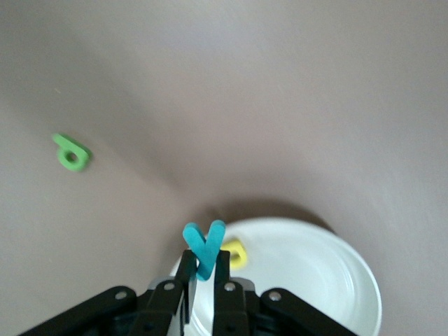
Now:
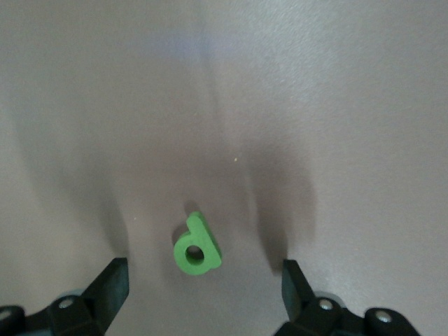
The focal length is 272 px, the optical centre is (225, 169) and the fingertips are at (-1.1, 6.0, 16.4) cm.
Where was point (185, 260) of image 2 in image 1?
[65, 159]
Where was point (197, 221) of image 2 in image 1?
[61, 139]
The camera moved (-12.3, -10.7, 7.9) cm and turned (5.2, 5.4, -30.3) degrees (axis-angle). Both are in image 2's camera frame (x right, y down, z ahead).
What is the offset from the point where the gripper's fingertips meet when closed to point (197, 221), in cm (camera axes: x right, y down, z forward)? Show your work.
In image 1: (61, 139)
Lens distortion: small
With the camera's turn undone = (61, 139) rotated by (-5.2, -5.4, 30.3) degrees = (62, 73)
Parallax in y = 73 − 221 = -148 px
Pixels from centre = 73 − 169 = -96 px
Depth = (focal length × move down − pixels from centre × move ahead) / parallax = (272 × (-10.7) − (-96) × 7.9) / (-148) = (-2910.4 − (-758.4)) / (-148) = -2152 / (-148) = 14.5 cm
Right of the camera = (x − centre x) × depth / focal length = (197 − 225) × 14.5 / 272 = -1.5 cm
Down from the camera = (y − centre y) × depth / focal length = (221 − 169) × 14.5 / 272 = 2.8 cm
From the fingertips = (right, down, depth) − fingertips = (-1.5, 2.8, 14.5) − (-1.1, 6.0, 16.4) = (-0.4, -3.2, -1.9) cm
Between the fingers? no
